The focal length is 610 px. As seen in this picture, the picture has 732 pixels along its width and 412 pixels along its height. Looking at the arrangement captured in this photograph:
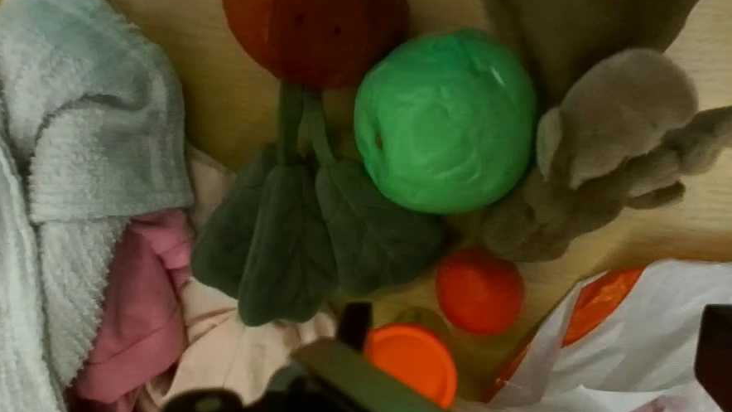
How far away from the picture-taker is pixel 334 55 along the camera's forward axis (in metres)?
0.273

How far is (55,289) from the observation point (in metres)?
0.283

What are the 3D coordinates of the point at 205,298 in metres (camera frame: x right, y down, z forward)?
(-0.083, 0.048, 0.325)

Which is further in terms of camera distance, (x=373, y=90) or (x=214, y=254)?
(x=214, y=254)

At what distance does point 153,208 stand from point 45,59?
0.076m

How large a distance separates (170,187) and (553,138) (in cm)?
18.4

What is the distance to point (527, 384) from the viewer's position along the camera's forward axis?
0.980 feet

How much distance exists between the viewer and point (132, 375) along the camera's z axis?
0.315 metres

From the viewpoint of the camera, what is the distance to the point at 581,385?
26.6 centimetres

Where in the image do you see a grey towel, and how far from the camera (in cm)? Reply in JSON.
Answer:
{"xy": [97, 138], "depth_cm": 28.7}

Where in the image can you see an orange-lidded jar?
(411, 365)

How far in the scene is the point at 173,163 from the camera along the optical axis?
31.3cm

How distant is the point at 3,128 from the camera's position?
0.933 feet

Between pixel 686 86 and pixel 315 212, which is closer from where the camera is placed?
pixel 686 86

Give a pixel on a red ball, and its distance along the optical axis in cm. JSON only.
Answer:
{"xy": [479, 293], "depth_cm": 29.2}

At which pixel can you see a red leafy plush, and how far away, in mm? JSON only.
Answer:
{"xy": [313, 12], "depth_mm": 263}

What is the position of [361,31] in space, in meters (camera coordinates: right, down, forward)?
(-0.001, -0.075, 0.269)

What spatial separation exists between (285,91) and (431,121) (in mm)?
84

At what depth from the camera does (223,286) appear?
0.301 meters

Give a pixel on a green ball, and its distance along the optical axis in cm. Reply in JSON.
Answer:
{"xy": [446, 120], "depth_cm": 23.9}

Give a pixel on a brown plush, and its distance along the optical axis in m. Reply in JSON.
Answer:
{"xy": [619, 115], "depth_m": 0.225}

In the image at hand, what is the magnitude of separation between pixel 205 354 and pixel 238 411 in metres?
0.232

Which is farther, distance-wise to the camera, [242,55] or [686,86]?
[242,55]
